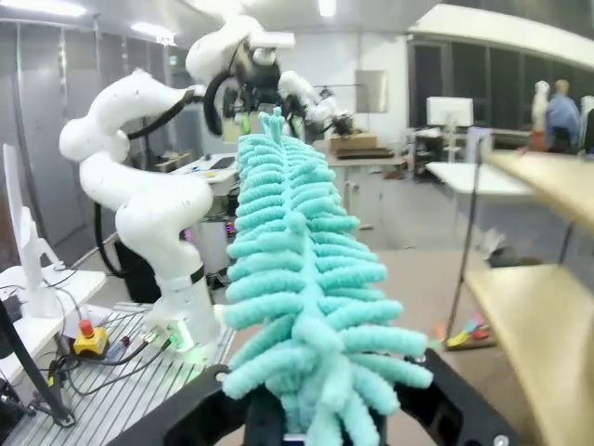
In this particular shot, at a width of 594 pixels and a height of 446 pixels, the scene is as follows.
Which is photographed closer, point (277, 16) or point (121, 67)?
point (121, 67)

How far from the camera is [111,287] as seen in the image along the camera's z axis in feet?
8.065

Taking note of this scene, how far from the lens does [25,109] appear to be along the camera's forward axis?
2529mm

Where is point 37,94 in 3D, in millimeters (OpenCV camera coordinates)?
(-2849, -1494, 2648)

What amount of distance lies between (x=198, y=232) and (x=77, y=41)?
309.3 centimetres

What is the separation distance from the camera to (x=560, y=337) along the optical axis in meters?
0.304

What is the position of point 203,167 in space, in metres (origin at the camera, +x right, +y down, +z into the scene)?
(-0.757, -0.509, 2.605)

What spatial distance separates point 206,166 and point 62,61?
8.159 ft

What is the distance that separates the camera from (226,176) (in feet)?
7.579

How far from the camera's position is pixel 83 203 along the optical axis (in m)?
3.713

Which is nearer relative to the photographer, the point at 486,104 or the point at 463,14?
the point at 463,14

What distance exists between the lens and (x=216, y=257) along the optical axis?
2.430 meters

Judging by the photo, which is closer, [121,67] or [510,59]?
[121,67]

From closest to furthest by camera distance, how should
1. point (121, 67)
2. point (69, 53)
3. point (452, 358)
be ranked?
point (452, 358)
point (69, 53)
point (121, 67)

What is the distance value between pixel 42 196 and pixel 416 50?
21.532 ft

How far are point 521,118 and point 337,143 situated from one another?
18.210 feet

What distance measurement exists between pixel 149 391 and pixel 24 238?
1.678ft

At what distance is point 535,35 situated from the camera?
161.18 inches

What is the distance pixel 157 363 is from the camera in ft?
2.384

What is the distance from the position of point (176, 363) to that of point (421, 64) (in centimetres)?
667.7

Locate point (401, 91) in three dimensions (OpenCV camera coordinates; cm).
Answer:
(205.3, -274.9, 602.4)

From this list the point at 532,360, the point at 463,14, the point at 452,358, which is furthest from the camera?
the point at 463,14

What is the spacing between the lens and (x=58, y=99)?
299.7 centimetres
